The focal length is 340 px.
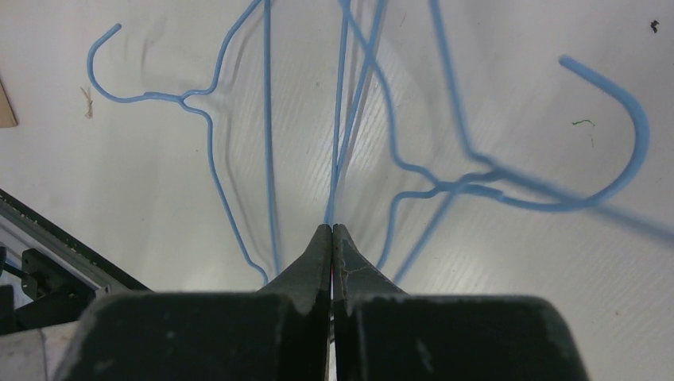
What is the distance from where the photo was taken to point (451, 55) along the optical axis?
21.1 centimetres

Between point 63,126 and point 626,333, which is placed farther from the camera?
point 63,126

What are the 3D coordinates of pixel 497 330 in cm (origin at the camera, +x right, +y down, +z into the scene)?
(1.5, 1.3, 3.2)

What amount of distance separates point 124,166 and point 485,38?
0.333m

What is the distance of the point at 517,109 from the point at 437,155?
0.054 meters

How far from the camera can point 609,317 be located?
213mm

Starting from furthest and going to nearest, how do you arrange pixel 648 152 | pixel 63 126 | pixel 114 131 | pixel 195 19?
pixel 63 126 > pixel 114 131 > pixel 195 19 > pixel 648 152

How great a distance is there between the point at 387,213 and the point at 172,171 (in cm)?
20.3

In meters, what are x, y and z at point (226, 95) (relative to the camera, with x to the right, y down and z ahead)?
(-0.087, -0.078, 0.276)

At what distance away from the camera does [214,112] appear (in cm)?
28.4

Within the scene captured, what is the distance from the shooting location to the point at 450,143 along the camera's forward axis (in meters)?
0.223

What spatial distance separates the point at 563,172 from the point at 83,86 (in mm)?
412

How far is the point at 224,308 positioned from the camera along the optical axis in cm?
3.3

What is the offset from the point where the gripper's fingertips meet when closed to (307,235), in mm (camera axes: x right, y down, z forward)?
(-21, 19, 130)

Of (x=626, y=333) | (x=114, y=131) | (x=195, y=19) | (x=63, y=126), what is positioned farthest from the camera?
(x=63, y=126)

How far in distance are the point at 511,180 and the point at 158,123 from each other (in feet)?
0.955

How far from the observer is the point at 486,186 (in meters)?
0.221

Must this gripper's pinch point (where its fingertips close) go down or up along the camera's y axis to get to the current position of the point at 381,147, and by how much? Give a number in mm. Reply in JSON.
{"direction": "up", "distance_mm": 48}

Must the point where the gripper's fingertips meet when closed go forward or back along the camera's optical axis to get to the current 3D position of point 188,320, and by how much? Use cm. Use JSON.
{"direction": "back", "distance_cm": 11.7}

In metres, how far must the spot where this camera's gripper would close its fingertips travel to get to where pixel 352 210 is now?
0.111

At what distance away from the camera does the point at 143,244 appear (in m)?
0.354

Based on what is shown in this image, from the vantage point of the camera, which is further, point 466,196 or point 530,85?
point 466,196

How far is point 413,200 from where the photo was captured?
241mm

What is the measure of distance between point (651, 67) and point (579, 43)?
3.6 centimetres

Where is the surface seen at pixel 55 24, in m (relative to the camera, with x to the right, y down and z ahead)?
(-0.267, -0.160, 0.325)

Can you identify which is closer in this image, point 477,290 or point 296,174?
point 477,290

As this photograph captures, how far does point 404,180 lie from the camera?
240 millimetres
